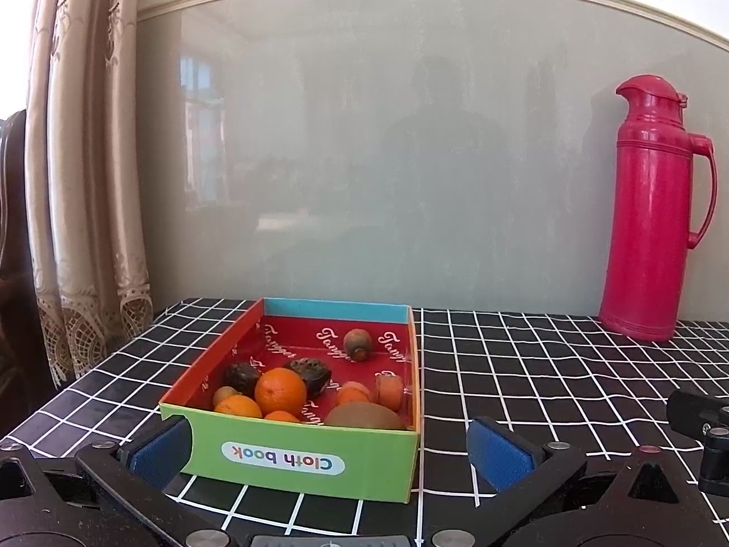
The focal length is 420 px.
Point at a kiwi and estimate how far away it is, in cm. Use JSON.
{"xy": [370, 415], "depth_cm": 27.2}
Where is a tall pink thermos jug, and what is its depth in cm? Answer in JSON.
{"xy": [654, 238], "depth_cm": 44.8}
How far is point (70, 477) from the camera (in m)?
0.077
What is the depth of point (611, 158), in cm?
51.9
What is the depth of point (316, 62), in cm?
56.5
